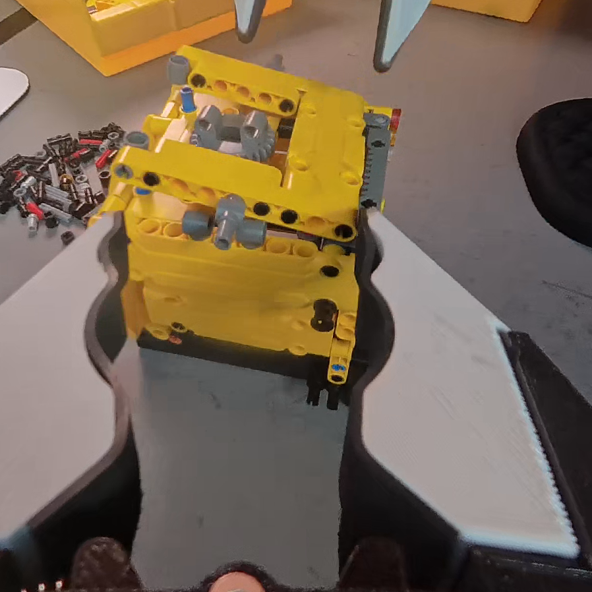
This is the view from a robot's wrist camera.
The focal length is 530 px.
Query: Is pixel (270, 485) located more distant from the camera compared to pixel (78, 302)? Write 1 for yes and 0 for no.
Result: 1
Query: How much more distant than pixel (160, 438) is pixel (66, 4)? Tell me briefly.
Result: Just about 0.134 m.
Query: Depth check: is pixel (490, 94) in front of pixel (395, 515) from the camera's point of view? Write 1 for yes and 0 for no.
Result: 0
